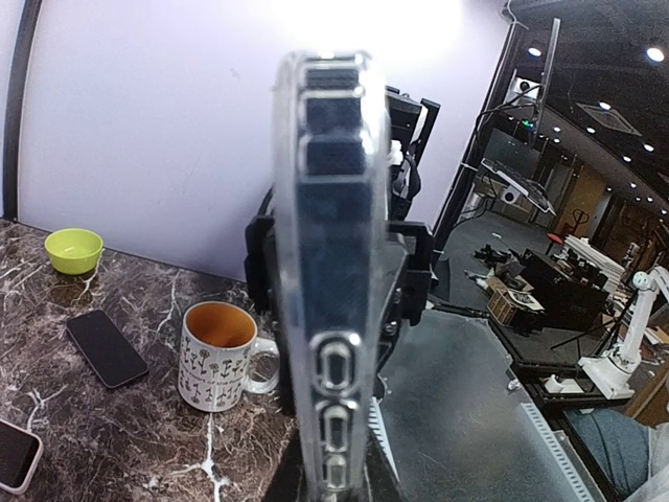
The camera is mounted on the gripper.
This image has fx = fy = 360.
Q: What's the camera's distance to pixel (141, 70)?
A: 58.1 centimeters
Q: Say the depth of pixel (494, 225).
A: 510.7 centimeters
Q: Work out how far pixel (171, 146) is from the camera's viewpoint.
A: 65.5 centimeters
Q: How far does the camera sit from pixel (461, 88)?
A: 65.2 centimeters
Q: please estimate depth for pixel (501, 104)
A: 65.2 centimeters
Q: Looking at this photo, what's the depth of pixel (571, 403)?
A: 62.1 centimeters
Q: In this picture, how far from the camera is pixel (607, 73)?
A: 281.5 centimeters
